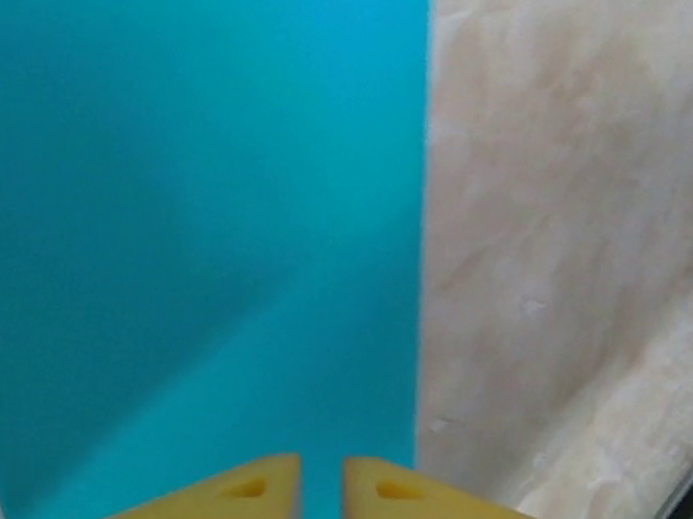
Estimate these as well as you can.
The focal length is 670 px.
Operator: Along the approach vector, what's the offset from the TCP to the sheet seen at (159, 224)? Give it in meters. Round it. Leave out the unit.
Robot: 0.02
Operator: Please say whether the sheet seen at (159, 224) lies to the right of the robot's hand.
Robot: No.
